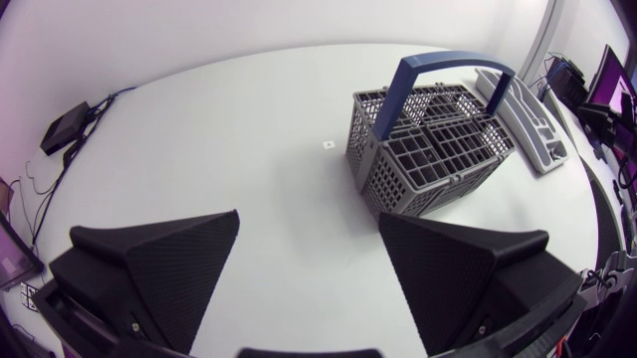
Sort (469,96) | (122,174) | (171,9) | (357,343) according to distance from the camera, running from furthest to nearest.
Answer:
(171,9) → (122,174) → (469,96) → (357,343)

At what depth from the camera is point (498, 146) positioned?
0.735ft

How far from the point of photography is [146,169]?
34.3 centimetres

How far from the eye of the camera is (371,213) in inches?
11.70

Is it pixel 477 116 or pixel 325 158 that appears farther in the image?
pixel 325 158

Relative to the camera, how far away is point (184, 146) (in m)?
0.375

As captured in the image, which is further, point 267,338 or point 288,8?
point 288,8

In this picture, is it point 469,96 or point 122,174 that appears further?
point 122,174

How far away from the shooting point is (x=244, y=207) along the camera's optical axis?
1.008 ft

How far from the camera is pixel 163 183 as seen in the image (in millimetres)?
326

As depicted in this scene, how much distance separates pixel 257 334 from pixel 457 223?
0.322m

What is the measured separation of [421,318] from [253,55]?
652mm

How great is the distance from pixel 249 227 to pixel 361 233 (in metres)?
0.152

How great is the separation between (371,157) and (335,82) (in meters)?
0.296

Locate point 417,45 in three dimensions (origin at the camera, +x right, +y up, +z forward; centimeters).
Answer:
(39.7, 42.9, 67.8)

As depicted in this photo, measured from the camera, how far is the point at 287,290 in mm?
241

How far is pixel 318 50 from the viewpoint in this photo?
58.2 cm

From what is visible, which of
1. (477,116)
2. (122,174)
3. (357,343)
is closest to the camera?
(357,343)

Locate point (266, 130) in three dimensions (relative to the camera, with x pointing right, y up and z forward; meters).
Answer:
(-0.077, 0.056, 0.395)

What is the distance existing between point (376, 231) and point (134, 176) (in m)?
0.428

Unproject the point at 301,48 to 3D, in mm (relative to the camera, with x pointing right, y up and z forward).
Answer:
(-23, 328, 591)

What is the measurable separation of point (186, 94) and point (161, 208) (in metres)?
0.297

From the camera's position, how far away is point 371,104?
10.12 inches
